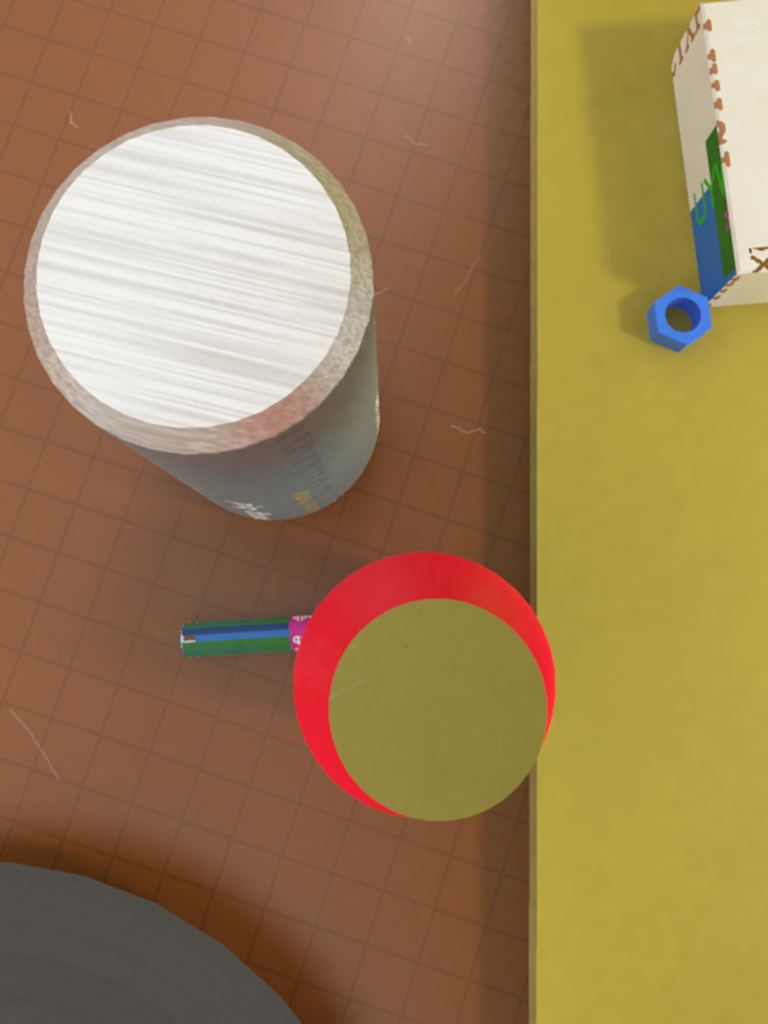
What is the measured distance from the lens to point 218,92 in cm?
29.9

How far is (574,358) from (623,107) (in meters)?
0.084

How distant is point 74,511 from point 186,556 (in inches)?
1.52

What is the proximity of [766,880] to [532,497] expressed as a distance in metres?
0.129

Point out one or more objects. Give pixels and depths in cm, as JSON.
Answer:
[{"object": "bottle", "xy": [425, 686], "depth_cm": 12.3}, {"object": "nut", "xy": [687, 304], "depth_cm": 27.0}]

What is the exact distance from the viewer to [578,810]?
0.257m

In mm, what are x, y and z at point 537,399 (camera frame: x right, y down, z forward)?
(47, -34, 272)

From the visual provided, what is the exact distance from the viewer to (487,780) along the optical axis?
12.1 cm

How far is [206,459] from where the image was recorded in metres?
0.170

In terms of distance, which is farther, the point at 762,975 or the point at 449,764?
the point at 762,975

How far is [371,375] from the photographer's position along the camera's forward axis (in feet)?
0.666

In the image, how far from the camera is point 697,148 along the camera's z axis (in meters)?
0.268

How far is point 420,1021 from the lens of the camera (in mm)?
264

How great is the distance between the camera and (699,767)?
25.9cm

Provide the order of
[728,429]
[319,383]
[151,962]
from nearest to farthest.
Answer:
[319,383] → [151,962] → [728,429]

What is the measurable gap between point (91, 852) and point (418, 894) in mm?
100

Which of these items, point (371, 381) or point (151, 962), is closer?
point (371, 381)

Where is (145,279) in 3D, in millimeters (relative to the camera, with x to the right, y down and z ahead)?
(-44, -43, 164)
